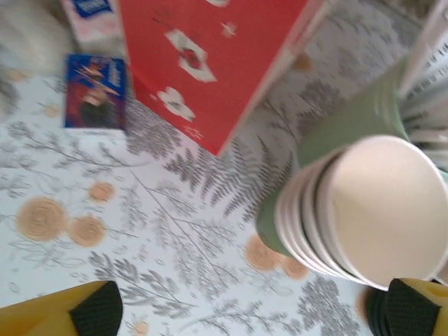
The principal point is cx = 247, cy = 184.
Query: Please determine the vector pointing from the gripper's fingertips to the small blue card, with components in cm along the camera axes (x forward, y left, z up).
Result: (18.2, 14.3, 12.0)
